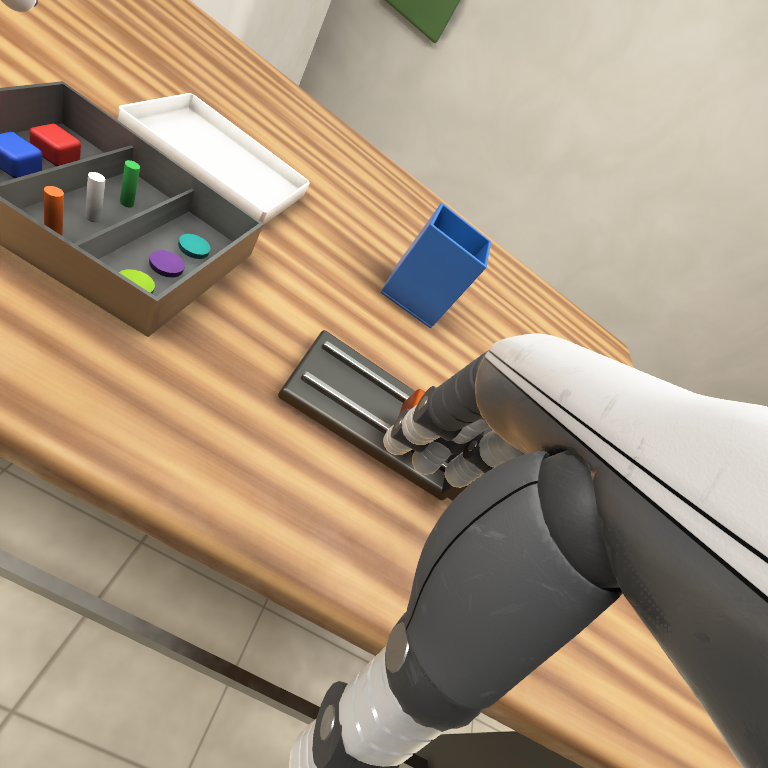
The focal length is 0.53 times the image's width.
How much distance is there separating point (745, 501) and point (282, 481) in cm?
36.5

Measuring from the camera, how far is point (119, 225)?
418 mm

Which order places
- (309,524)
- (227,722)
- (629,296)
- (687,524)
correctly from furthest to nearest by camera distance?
(629,296), (227,722), (309,524), (687,524)

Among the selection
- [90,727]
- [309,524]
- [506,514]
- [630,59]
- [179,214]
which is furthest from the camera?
[630,59]

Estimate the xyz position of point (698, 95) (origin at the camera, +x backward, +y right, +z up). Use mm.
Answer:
(-1942, 1441, 1322)

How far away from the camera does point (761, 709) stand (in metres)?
0.06

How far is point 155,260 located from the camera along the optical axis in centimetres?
44.7

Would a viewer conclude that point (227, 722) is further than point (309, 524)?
Yes

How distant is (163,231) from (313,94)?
2.34 meters

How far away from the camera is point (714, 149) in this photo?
2046 mm

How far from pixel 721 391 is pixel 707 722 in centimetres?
297.9

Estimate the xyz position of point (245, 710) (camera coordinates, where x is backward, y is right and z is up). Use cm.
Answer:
(-94.0, -30.7, -72.4)

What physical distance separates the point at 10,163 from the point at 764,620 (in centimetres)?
59.5

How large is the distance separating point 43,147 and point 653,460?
0.61m

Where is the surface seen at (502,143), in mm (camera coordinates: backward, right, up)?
(-2256, 631, 1281)

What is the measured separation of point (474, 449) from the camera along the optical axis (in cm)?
26.9

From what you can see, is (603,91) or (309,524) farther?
(603,91)

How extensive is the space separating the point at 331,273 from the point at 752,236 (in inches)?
104.12

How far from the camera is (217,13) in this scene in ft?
4.59

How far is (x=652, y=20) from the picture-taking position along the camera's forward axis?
6.008 feet

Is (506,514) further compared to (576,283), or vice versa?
(576,283)

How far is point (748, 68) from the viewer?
6.058 feet

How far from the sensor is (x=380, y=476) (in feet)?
1.50
